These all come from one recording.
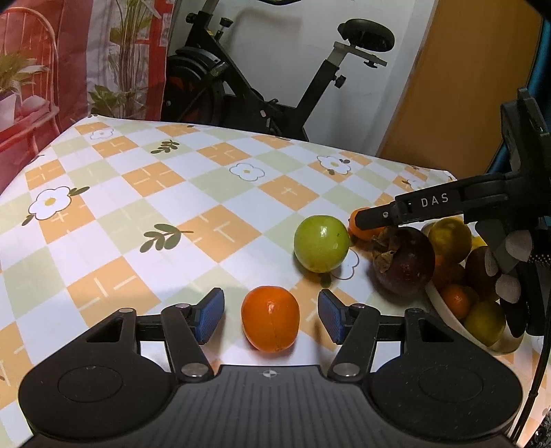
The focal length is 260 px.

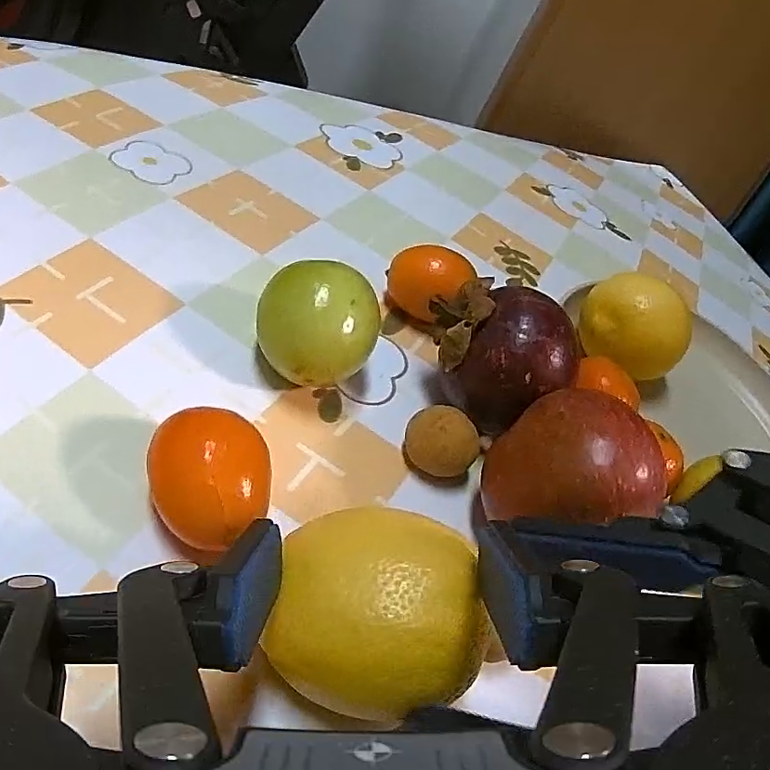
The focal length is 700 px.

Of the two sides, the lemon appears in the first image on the right.
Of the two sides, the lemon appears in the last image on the right.
